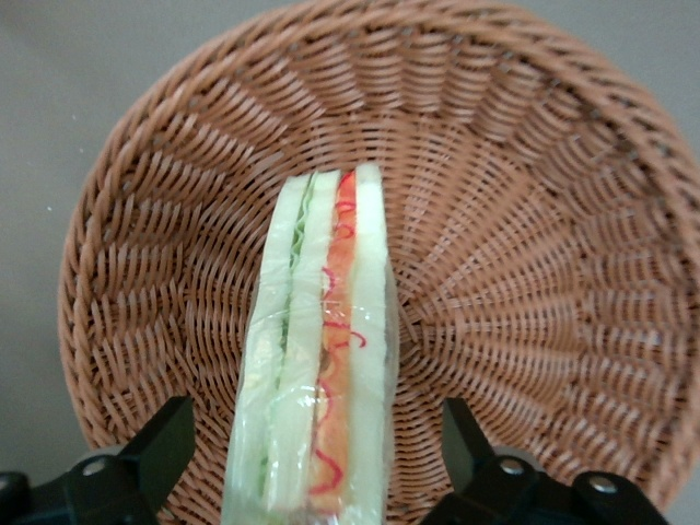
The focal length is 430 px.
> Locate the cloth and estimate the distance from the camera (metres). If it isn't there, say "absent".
absent
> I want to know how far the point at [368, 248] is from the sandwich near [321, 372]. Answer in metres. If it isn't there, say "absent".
0.052 m
